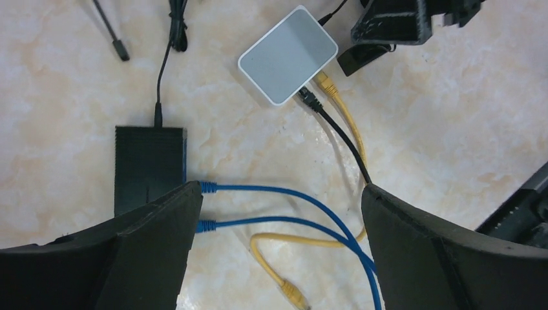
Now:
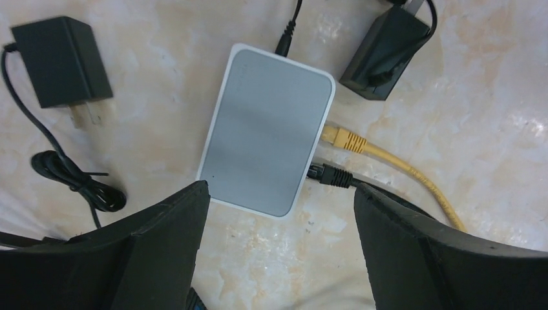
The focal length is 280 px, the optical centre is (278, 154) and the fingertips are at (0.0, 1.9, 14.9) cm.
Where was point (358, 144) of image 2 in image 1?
[333, 91]
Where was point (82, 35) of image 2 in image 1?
out of view
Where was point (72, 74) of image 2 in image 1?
out of view
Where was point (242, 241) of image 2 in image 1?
[237, 116]
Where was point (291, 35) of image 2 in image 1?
[327, 19]
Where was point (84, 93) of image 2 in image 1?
out of view
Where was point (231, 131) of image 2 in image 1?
[271, 46]
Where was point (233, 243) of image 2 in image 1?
[231, 114]
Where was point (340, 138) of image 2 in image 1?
[326, 82]
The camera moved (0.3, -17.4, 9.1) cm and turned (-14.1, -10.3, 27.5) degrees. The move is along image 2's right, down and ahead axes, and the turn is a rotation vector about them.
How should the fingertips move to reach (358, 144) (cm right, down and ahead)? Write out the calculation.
Match in image 1: (333, 91)
Lens distortion: small
Corrected for the turn = (333, 91) rotated by (14.1, 10.3, -27.5) degrees = (335, -25)
Shift in y = -25 - 144 = -169 px
Pixels from centre = -25 - 154 = -179 px
Depth = (focal length * move down - pixels from centre * move ahead) / shift = (280 * (-17.4) - (-179) * 9.1) / (-169) = (-4872 - (-1628.9)) / (-169) = -3243.1 / (-169) = 19.2 cm
Right of the camera = (x - centre x) * depth / focal length = (358 - 278) * 19.2 / 280 = 5.5 cm
Down from the camera = (y - centre y) * depth / focal length = (144 - 154) * 19.2 / 280 = -0.7 cm
Offset = (right, down, depth) - fingertips = (5.5, -0.7, 19.2) - (0.0, 1.9, 14.9) = (5.5, -2.6, 4.3) cm
If I closed now, would that point be between the fingertips? no
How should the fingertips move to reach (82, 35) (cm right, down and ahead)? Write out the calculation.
Match in image 1: out of view, so can't triangulate
Estimated depth: about 17.3 cm
Right of the camera: about -12.3 cm
Down from the camera: about -7.5 cm
Offset = (right, down, depth) - fingertips = (-12.3, -7.5, 17.3) - (0.0, 1.9, 14.9) = (-12.3, -9.4, 2.4) cm
If I closed now, would that point be between the fingertips? no
